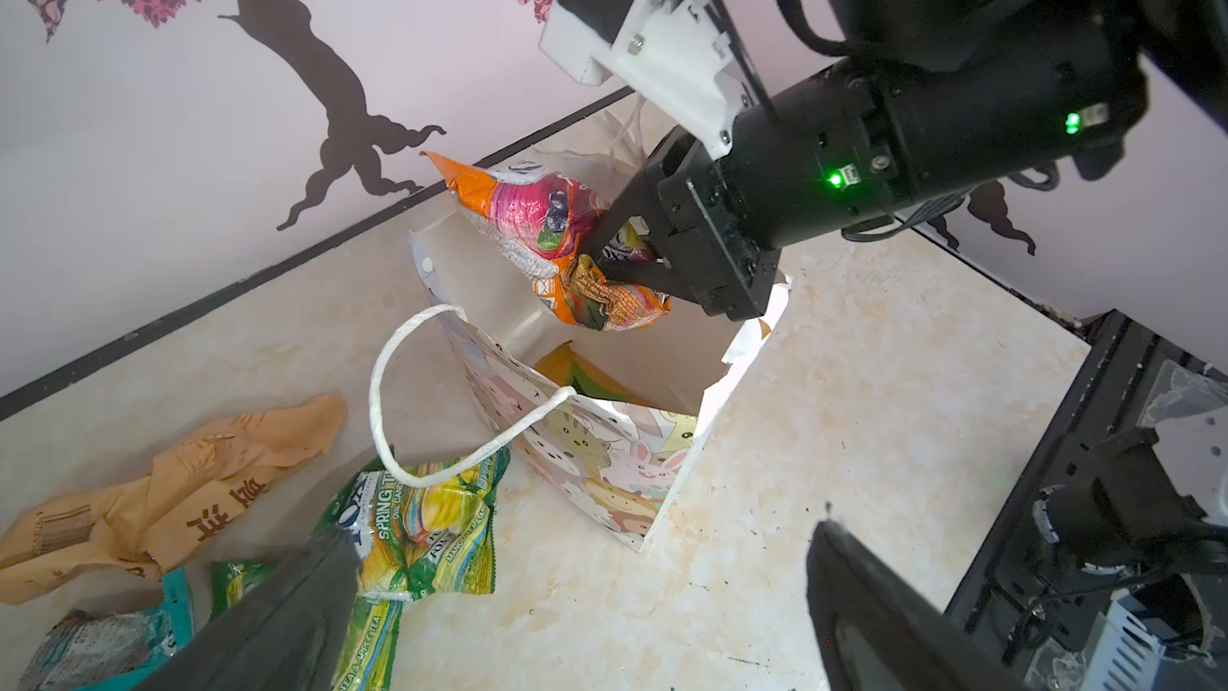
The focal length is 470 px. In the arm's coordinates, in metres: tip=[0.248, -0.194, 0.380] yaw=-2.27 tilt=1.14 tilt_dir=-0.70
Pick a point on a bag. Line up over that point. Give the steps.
Bag: at (595, 461)
Spot straight below the gripper: (572, 655)
Offset right in the picture ≈ 0.015 m
Offset up in the picture ≈ 0.085 m
Picture right, in the arm's axes = (cos(yaw), sin(yaw)) = (cos(-2.27), sin(-2.27)) = (-0.644, -0.765)
Picture up, in the arm's axes = (-sin(yaw), cos(yaw)) = (0.765, -0.644)
Move = offset right * picture right + offset up * picture up = 0.015 * (-0.644, -0.765) + 0.085 * (0.765, -0.644) = (0.055, -0.066) m
New position = tip + move = (0.248, -0.194) + (0.055, -0.066) = (0.303, -0.260) m
Length of the move = sqrt(0.055^2 + (-0.066)^2) = 0.086 m
Lined up already (within 0.02 m)? 0.086 >= 0.02, so no
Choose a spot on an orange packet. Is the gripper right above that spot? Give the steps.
Orange packet: at (535, 213)
Spot straight below the gripper: (572, 655)
Offset right in the picture ≈ -0.017 m
Offset up in the picture ≈ 0.152 m
Picture right, in the arm's axes = (cos(yaw), sin(yaw)) = (cos(-2.27), sin(-2.27)) = (-0.644, -0.765)
Picture up, in the arm's axes = (-sin(yaw), cos(yaw)) = (0.765, -0.644)
Move = offset right * picture right + offset up * picture up = -0.017 * (-0.644, -0.765) + 0.152 * (0.765, -0.644) = (0.127, -0.085) m
New position = tip + move = (0.248, -0.194) + (0.127, -0.085) = (0.375, -0.279) m
Length of the move = sqrt(0.127^2 + (-0.085)^2) = 0.153 m
Lined up (within 0.02 m)? 0.153 >= 0.02, so no
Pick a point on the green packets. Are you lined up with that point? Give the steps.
Green packets: at (427, 525)
Spot straight below the gripper: (572, 655)
Offset right in the picture ≈ -0.125 m
Offset up in the picture ≈ 0.084 m
Picture right, in the arm's axes = (cos(yaw), sin(yaw)) = (cos(-2.27), sin(-2.27)) = (-0.644, -0.765)
Picture up, in the arm's axes = (-sin(yaw), cos(yaw)) = (0.765, -0.644)
Move = offset right * picture right + offset up * picture up = -0.125 * (-0.644, -0.765) + 0.084 * (0.765, -0.644) = (0.145, 0.042) m
New position = tip + move = (0.248, -0.194) + (0.145, 0.042) = (0.393, -0.152) m
Length of the move = sqrt(0.145^2 + 0.042^2) = 0.151 m
Lined up (within 0.02 m)? 0.151 >= 0.02, so no
